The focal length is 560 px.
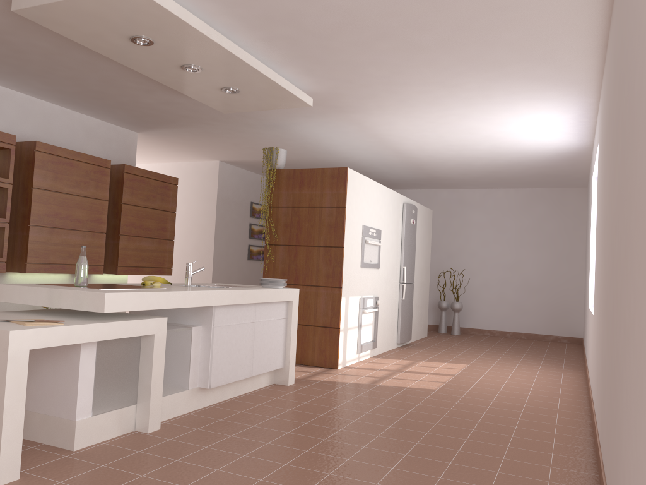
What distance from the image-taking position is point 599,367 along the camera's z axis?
3.37 m

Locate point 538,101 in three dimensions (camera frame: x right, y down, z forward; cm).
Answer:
(185, -120, 480)

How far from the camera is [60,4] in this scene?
310cm

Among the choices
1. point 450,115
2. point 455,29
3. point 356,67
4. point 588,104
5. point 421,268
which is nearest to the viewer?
point 455,29

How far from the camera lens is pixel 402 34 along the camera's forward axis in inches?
141

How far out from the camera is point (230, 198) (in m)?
8.60

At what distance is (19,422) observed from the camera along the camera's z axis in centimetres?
241

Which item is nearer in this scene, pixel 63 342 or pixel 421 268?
pixel 63 342

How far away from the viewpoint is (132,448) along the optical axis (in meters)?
2.89

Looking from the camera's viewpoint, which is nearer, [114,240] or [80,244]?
[80,244]

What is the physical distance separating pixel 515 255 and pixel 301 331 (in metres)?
5.09

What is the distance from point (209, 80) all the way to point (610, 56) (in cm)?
272

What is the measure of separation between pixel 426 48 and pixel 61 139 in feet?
12.9

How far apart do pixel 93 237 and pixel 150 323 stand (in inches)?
116

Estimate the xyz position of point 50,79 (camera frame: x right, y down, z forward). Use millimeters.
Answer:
(-2376, -1418, 4884)

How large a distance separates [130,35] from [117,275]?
12.0 ft

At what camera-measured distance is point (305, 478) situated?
8.52 feet

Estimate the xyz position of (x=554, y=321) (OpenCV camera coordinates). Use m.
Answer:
(3.74, 1.27, 9.04)

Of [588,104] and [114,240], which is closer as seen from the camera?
[588,104]

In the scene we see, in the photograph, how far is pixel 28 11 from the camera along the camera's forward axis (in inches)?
126

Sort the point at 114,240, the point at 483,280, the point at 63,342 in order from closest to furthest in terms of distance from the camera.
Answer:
the point at 63,342 → the point at 114,240 → the point at 483,280

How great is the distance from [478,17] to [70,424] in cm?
317

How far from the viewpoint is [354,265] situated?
229 inches
